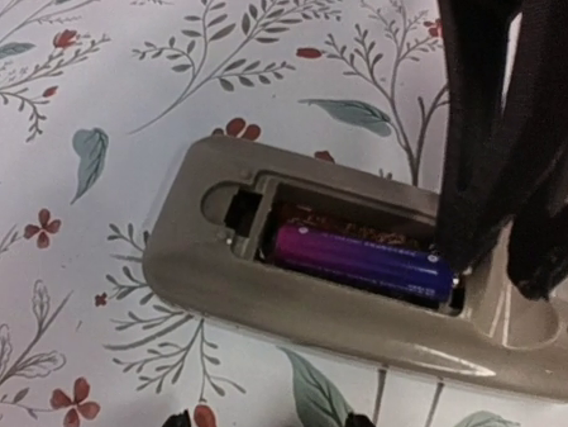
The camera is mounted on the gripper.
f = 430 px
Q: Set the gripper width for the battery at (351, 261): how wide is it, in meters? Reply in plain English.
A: The battery at (351, 261) has a width of 0.011 meters.
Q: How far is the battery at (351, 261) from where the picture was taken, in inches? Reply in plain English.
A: From where the picture was taken, the battery at (351, 261) is about 3.8 inches away.
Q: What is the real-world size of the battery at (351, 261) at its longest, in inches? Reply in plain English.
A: The actual length of the battery at (351, 261) is close to 1.7 inches.
